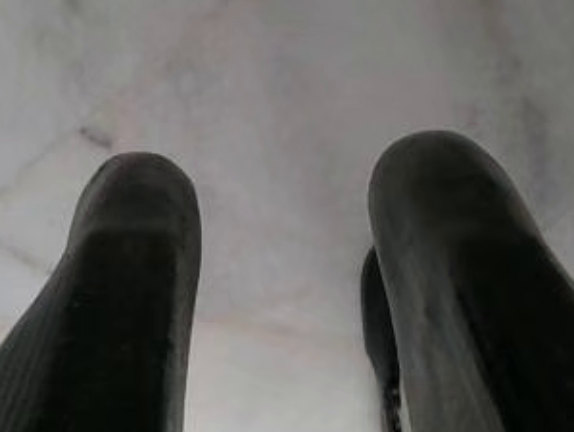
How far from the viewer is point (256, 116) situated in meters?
0.657

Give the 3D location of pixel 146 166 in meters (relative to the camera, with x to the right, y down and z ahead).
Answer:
(-0.018, -0.006, 0.099)

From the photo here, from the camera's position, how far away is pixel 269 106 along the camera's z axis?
25.82 inches

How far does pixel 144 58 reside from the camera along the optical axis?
659 millimetres

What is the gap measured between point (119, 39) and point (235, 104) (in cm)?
11.6

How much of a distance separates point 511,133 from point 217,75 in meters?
0.248

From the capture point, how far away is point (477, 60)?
64.5 cm

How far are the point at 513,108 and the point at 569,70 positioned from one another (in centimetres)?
5.4

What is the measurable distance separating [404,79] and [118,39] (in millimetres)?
246

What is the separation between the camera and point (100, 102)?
0.664 metres

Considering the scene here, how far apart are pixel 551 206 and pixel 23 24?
474 millimetres

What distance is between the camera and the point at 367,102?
652 millimetres

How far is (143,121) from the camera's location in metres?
0.663

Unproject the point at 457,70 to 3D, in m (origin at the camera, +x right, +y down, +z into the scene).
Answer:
(0.140, -0.121, 0.647)

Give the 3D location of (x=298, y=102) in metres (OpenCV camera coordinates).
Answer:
(0.009, -0.096, 0.655)

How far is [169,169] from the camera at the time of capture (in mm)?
101

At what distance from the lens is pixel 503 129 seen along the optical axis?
0.649m
